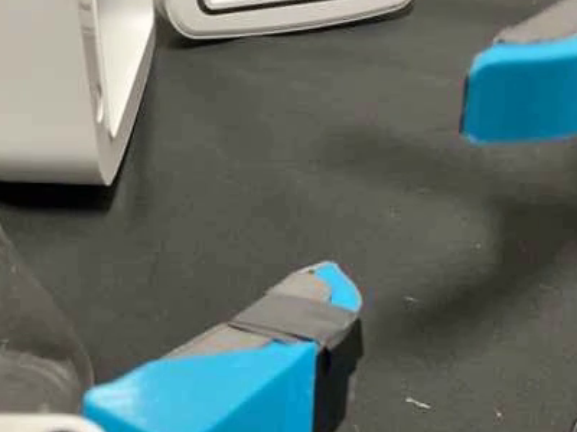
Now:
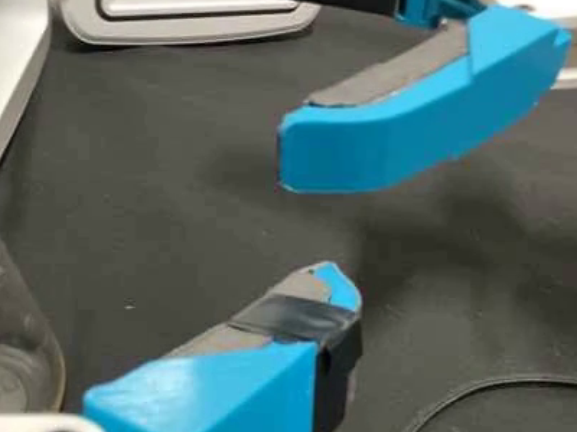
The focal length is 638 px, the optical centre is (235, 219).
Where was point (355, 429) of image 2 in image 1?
[526, 413]
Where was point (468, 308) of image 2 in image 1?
out of view
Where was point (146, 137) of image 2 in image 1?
[259, 125]
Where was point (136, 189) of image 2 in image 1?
[257, 176]
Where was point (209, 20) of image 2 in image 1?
[309, 6]
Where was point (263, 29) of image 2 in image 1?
[363, 11]
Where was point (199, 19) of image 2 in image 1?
[299, 5]
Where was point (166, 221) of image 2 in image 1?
[291, 205]
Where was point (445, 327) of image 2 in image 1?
out of view
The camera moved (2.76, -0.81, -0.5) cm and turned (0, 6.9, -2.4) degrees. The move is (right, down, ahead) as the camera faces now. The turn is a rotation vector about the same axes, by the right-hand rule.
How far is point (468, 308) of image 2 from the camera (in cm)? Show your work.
Same point in image 1: out of view, so can't triangulate
Depth ≈ 33.4 cm
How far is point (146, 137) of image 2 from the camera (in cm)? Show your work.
Same point in image 1: (259, 125)
Lens distortion: small
With the camera's turn undone = (259, 125) rotated by (0, -6.9, 2.4) degrees = (186, 124)
Shift in x = 186 - 146 = 40 px
Pixels from centre = 186 - 235 = -49 px
Depth = (focal length × move right - pixels from centre × move ahead) / shift = (638 × 2.76 - (-49) × (-0.5)) / 40 = (1760.88 - 24.5) / 40 = 1736.38 / 40 = 43.4 cm
